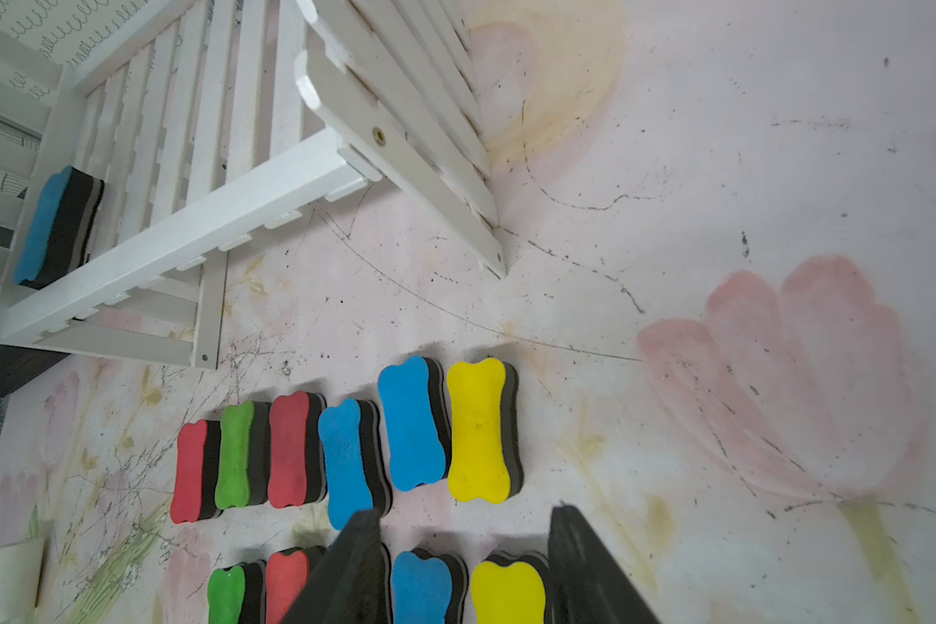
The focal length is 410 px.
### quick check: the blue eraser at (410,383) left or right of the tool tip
left

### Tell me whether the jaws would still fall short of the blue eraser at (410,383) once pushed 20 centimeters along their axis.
no

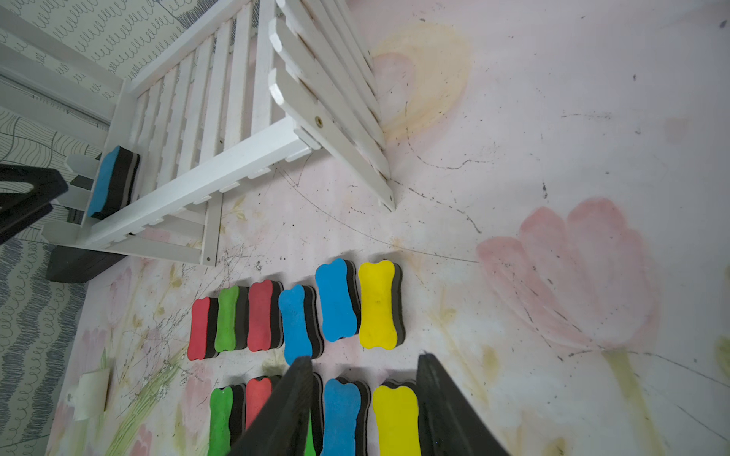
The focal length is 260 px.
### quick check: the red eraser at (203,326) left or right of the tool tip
left

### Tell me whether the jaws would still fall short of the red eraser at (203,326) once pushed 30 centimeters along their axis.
no

